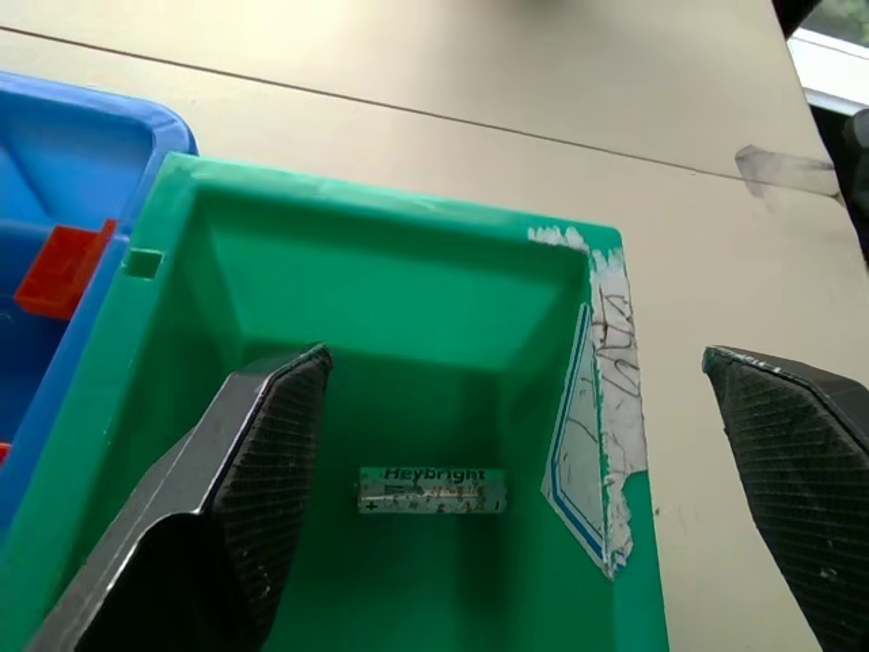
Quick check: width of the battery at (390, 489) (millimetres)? roughly 14 mm
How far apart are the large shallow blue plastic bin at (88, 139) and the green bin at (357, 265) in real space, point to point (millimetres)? Close to 93 mm.
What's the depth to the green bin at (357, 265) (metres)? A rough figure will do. Its depth is about 0.15 m.
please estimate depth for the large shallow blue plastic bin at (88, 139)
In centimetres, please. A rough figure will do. The camera is 16 cm from the large shallow blue plastic bin at (88, 139).
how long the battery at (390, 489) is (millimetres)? I make the battery at (390, 489) about 49 mm.
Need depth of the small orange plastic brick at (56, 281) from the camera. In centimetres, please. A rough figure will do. Approximately 17 cm.
